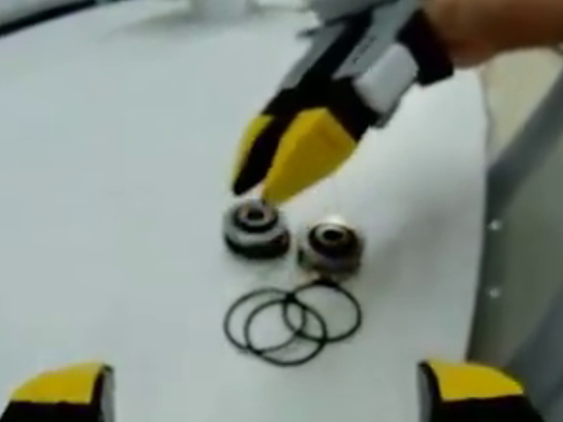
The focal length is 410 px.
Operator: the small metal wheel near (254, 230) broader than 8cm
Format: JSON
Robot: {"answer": false}
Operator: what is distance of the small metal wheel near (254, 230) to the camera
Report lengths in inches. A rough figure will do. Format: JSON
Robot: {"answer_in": 10}
